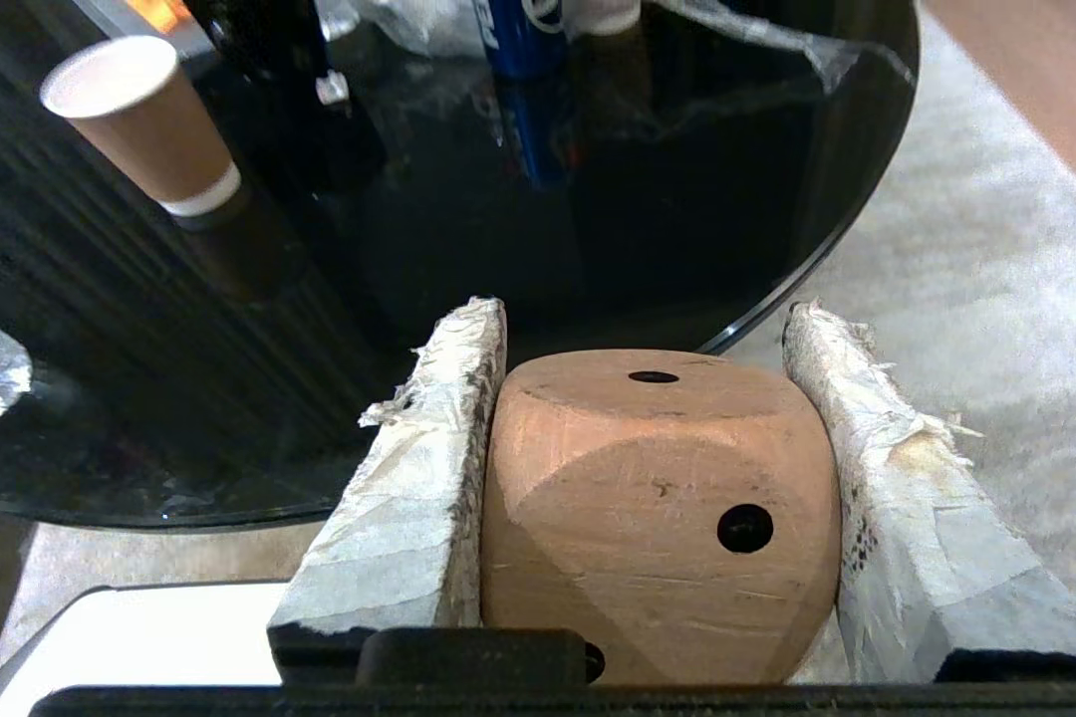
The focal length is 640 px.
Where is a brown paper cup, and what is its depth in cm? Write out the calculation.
Position in the image: (118, 88)
Opposite edges: (115, 164), (187, 80)
Apparent span = √((187 - 115)² + (164 - 80)²) = 111 px
Physical span ≈ 7.2 cm
Distance = focal length · physical span / apparent span = 640 · 7.2 / 111 = 41.5 cm
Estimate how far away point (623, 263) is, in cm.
39.2
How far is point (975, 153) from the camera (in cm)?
100.2
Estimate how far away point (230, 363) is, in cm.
38.2
